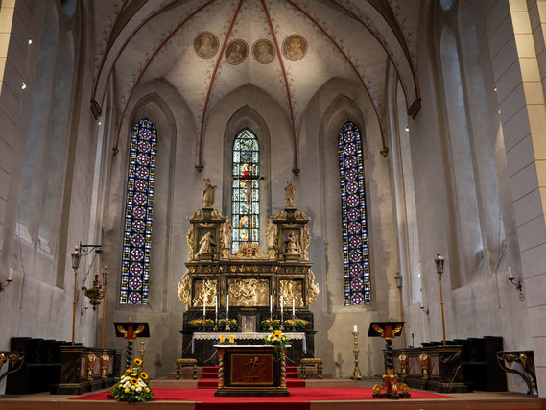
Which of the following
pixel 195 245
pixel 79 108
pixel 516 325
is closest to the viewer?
pixel 516 325

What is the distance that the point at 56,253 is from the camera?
14.2 m

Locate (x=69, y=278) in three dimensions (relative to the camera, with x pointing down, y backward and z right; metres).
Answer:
(1.97, -14.64, -5.43)

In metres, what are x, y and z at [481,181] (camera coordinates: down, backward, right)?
(-0.55, -13.27, 4.98)

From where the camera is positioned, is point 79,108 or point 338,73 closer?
point 79,108

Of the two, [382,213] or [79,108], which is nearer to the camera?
[79,108]

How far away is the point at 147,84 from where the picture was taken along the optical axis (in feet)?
69.3

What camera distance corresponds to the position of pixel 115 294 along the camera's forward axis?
1872cm

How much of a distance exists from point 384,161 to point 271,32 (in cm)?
642

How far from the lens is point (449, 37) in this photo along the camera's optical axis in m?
15.2

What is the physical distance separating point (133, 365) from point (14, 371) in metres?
2.26

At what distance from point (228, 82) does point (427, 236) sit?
10620 mm

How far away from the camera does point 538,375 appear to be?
28.5ft

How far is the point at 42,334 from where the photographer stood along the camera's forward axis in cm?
1293

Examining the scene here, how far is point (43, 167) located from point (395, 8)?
1099cm

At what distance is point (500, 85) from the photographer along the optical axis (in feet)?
32.9

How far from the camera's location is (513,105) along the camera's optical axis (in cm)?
953

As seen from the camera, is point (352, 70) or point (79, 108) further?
point (352, 70)

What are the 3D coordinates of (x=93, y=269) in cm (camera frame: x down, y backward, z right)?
(205, -1748, -572)

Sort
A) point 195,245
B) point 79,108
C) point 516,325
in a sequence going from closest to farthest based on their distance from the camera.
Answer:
point 516,325
point 79,108
point 195,245

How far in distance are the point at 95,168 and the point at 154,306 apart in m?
5.19

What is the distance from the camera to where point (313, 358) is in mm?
15628

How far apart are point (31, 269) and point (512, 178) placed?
1043 cm
